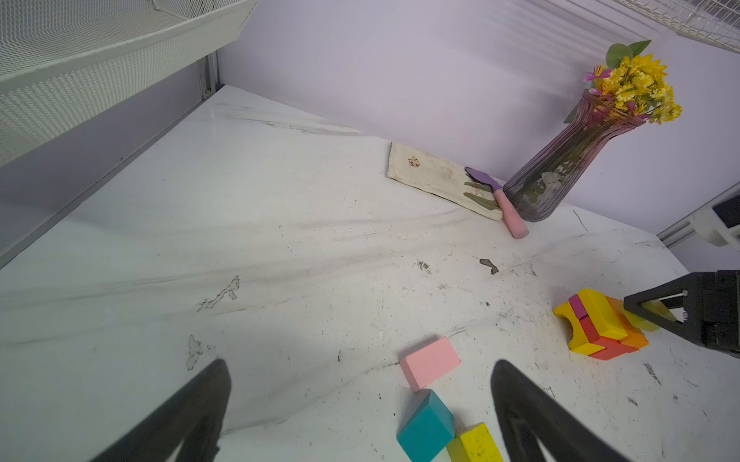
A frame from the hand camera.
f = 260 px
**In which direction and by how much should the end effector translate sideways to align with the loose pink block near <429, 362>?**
0.071 m to the right

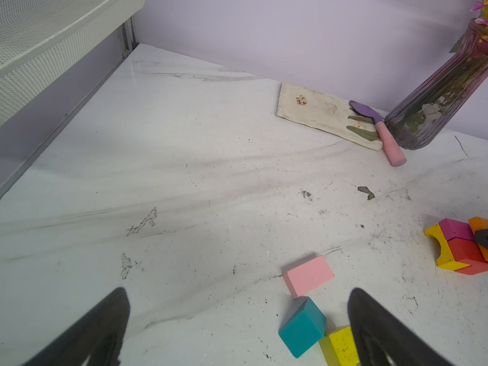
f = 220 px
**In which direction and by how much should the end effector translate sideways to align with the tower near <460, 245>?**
0.320 m to the right

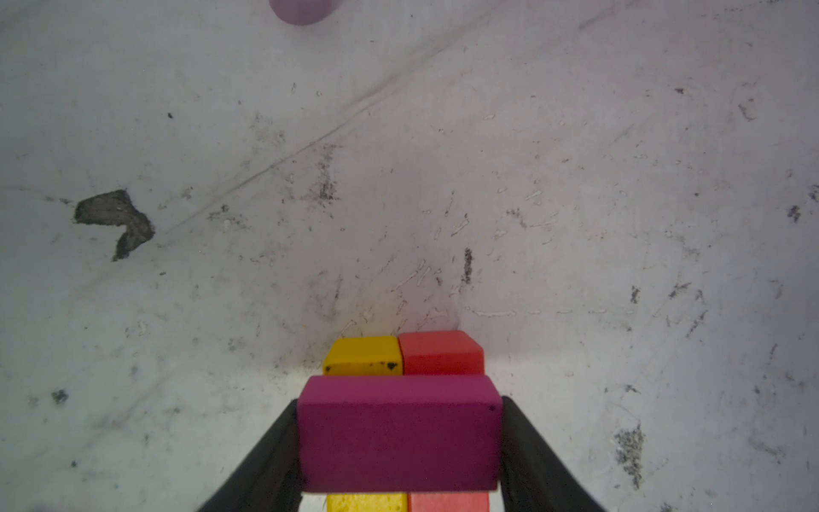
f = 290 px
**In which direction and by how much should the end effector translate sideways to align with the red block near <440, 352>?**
0.015 m to the right

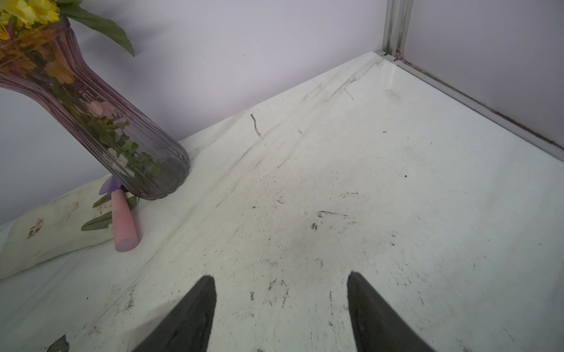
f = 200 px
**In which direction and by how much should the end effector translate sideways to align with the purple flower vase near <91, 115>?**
0.213 m to the left

